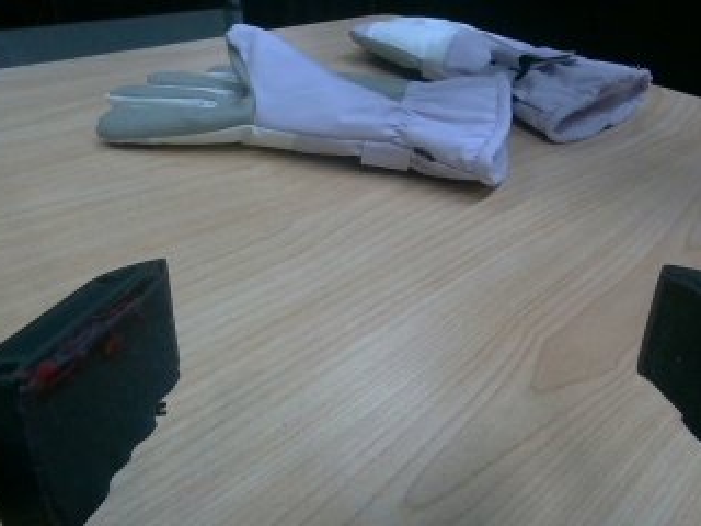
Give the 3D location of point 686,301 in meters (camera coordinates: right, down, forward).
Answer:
(0.055, 0.006, 0.076)

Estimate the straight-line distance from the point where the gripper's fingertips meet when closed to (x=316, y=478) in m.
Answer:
0.059

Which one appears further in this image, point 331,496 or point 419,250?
point 419,250

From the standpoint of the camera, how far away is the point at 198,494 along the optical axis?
0.416 ft

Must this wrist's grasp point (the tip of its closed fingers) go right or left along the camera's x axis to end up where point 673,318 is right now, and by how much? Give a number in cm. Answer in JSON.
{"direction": "right", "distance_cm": 4.2}

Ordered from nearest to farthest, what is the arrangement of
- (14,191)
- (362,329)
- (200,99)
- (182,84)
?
(362,329) → (14,191) → (200,99) → (182,84)

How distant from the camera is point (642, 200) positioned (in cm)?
25.6

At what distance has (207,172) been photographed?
268mm

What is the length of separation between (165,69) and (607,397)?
0.417 m

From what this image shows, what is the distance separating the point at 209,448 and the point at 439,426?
68 mm

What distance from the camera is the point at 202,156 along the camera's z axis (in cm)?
28.5

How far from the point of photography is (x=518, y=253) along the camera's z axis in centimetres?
21.6

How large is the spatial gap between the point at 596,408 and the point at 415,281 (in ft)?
0.267

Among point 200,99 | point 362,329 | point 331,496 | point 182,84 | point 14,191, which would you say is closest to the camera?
point 331,496

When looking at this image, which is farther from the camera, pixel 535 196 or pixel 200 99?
pixel 200 99

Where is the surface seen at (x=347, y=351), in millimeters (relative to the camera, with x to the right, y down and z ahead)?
(-1, 31, 167)

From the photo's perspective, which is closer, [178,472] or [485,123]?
[178,472]

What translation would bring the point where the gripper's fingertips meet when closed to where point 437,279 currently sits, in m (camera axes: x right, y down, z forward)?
(0.024, -0.001, 0.086)

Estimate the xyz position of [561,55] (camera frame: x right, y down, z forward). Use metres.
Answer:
(0.159, -0.156, 0.352)

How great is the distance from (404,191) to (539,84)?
14.3 cm

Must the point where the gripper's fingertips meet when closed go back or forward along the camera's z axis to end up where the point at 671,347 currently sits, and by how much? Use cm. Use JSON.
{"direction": "back", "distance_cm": 3.4}

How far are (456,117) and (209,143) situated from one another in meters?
0.146

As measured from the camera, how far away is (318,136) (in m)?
0.259

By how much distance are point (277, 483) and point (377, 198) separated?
6.21 inches

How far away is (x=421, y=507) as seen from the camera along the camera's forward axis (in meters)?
0.125

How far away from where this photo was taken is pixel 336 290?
0.631 feet

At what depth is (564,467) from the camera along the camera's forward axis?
0.134 metres
